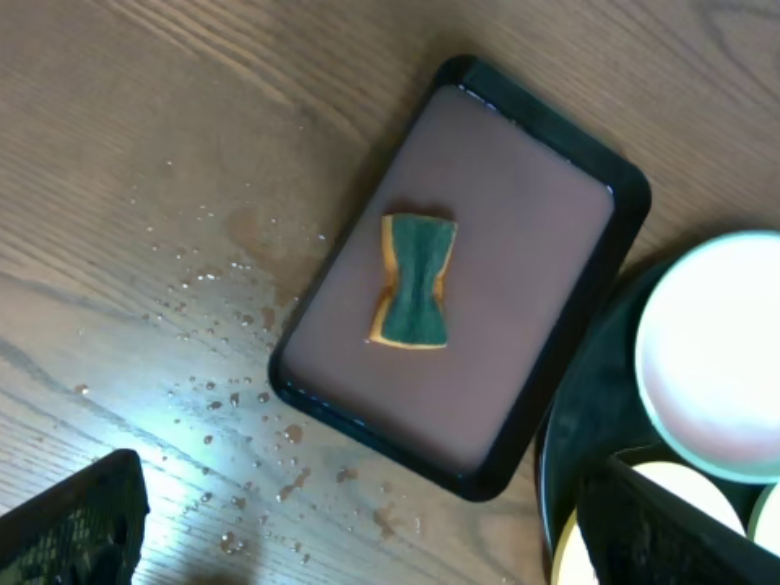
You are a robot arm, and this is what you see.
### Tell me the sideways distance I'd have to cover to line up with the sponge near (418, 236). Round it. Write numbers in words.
Right by four centimetres.

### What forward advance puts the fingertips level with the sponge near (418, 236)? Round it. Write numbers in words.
Twenty-eight centimetres.

